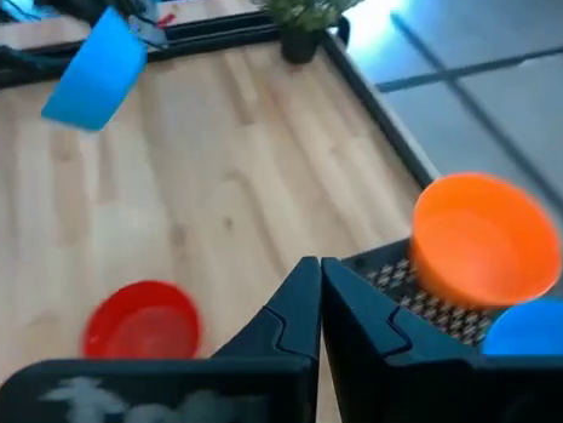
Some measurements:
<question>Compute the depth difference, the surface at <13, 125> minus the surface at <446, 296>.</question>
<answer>Relative to the camera, the surface at <13, 125> is deeper than the surface at <446, 296> by 11.5 inches.</answer>
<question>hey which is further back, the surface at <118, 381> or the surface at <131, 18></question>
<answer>In this photo, of the surface at <118, 381> and the surface at <131, 18>, the more distant one is the surface at <131, 18>.</answer>
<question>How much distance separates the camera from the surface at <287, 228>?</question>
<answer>The surface at <287, 228> lies at roughly 20.6 inches from the camera.</answer>
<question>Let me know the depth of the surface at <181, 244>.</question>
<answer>In this image, the depth of the surface at <181, 244> is roughly 19.9 inches.</answer>
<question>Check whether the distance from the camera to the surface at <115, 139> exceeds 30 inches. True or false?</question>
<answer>False.</answer>
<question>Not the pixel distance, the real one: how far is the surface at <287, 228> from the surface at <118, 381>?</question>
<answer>Measured point to point, the surface at <287, 228> and the surface at <118, 381> are 19.3 inches apart.</answer>
